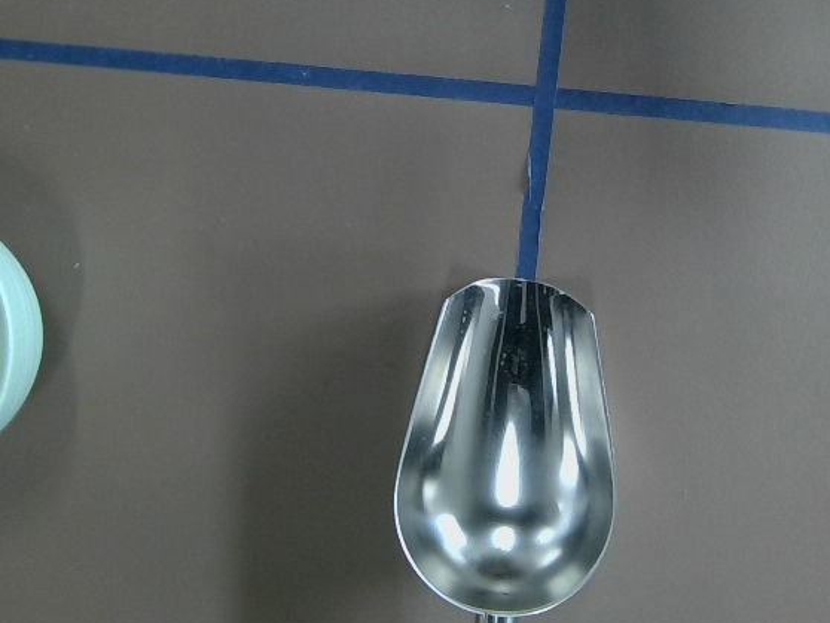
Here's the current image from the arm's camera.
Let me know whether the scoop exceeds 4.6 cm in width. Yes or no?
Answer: yes
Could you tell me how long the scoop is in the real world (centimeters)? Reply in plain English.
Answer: About 14.8 cm.
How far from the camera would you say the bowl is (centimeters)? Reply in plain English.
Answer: Close to 32.4 cm.
